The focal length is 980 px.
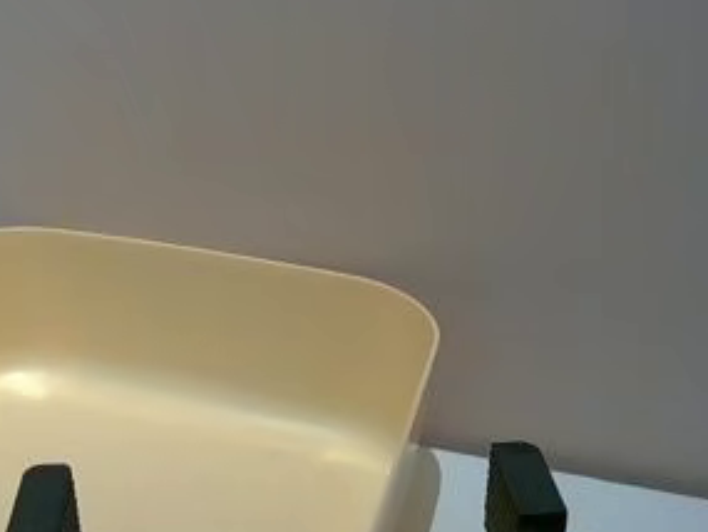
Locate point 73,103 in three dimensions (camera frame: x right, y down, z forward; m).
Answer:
(-0.129, -0.075, 0.438)

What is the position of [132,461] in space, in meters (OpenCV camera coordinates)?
(-0.100, 0.088, 0.432)

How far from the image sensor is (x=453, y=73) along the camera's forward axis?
39.9 cm

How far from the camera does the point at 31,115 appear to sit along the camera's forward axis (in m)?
0.445

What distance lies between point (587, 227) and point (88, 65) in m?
0.228

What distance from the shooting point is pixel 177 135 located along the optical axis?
17.14 inches

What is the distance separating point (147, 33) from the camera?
0.416 m

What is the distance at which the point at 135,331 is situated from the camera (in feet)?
1.522

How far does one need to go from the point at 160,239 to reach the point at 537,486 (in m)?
0.323

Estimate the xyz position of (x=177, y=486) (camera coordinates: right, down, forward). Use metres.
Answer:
(-0.077, 0.096, 0.422)

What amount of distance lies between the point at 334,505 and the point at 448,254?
0.394ft

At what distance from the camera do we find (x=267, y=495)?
16.59 inches

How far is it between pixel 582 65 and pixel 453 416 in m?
0.175

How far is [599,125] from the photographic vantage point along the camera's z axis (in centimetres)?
39.7

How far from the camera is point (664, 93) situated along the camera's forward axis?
0.387 metres

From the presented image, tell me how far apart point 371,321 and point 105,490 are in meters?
0.137

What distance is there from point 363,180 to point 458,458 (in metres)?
0.137

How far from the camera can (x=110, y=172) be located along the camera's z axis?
1.477 feet
